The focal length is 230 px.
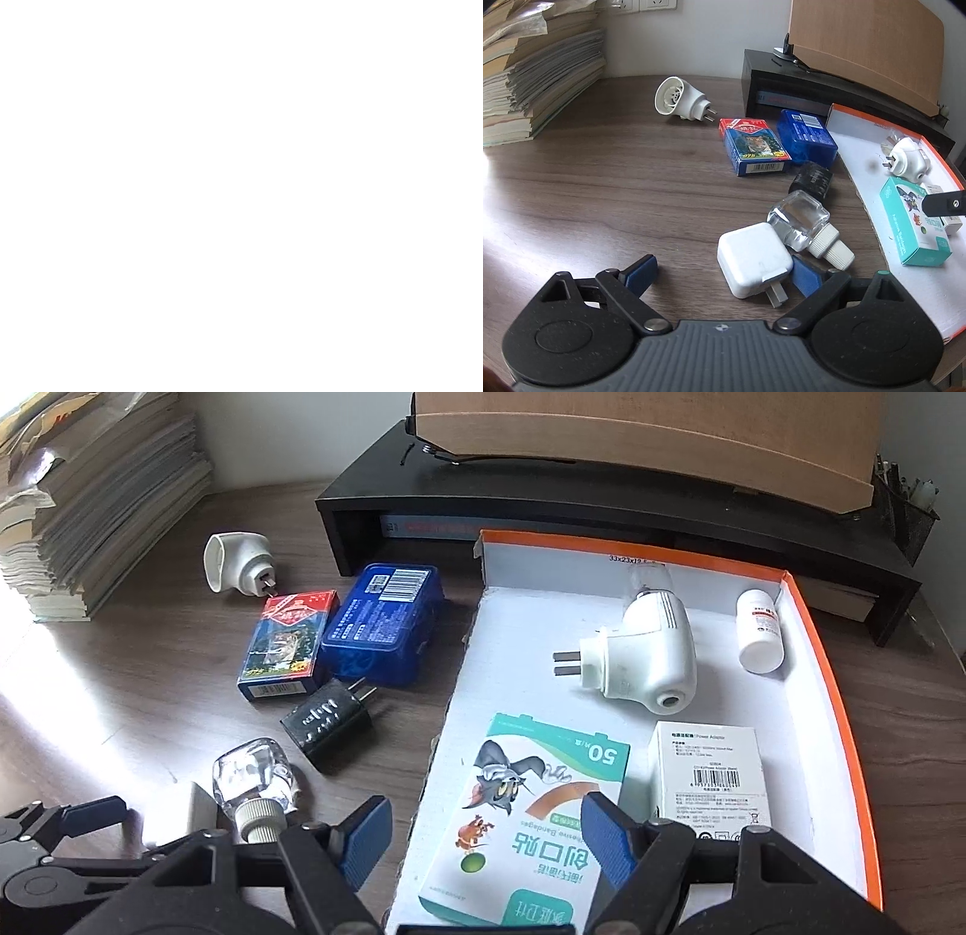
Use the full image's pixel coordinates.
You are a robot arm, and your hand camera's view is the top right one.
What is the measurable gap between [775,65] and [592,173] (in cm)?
30.7

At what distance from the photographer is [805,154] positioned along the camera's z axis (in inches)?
9.24

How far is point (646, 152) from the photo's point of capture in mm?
241

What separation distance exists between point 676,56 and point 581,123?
10.86 inches

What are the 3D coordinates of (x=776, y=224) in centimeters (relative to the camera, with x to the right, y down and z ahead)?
(4.1, 1.4, 16.9)

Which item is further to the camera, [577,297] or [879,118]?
[879,118]

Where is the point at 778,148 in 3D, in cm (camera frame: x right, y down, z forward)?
(5.8, -6.1, 23.4)

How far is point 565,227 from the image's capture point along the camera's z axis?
0.544ft

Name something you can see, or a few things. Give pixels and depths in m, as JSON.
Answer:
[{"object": "desk", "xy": [603, 187], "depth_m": 0.202}, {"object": "white charger", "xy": [753, 265], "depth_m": 0.125}]

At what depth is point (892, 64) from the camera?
27.4cm

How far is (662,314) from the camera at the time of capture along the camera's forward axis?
0.434ft

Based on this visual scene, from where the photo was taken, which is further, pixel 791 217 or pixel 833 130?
pixel 833 130

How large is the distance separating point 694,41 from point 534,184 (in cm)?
42.4

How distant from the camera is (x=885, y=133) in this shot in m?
0.302

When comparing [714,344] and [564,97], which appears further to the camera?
[564,97]

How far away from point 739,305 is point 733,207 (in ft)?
0.285

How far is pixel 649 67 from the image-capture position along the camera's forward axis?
1.436 ft

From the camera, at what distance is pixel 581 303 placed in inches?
2.44
